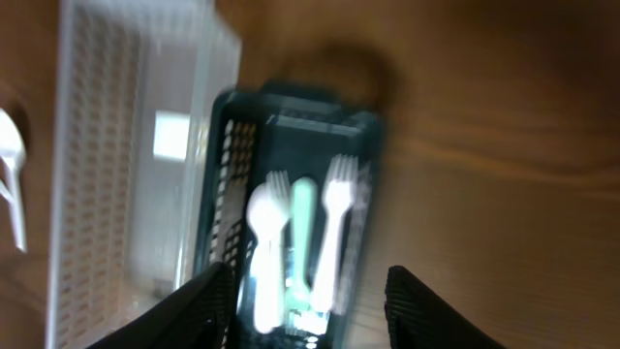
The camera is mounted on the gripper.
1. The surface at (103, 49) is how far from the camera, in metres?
0.269 meters.
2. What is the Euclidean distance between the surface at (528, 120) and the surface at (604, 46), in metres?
0.082 meters.
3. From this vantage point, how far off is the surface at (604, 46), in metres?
0.265 meters.
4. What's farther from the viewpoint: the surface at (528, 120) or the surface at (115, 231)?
The surface at (115, 231).
